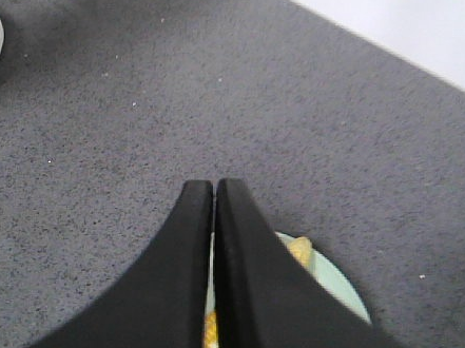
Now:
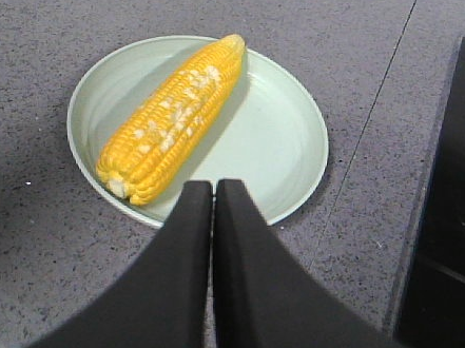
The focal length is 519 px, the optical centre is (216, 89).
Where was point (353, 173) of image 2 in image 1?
out of view
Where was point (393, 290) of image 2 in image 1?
out of view
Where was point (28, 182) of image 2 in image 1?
out of view
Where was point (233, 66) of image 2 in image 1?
hidden
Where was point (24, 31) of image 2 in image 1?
[112, 195]
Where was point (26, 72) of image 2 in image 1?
[107, 249]
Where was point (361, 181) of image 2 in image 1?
out of view
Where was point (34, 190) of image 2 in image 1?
out of view
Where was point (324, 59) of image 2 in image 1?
[403, 252]
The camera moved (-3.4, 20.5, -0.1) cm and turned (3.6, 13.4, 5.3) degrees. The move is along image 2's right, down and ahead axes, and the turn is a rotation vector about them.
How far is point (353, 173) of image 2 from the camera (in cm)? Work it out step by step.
Same point in image 1: out of view, so can't triangulate
Estimated depth ≈ 42.0 cm
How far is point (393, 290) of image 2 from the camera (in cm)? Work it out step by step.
Same point in image 1: out of view, so can't triangulate
Estimated depth ≈ 35.3 cm
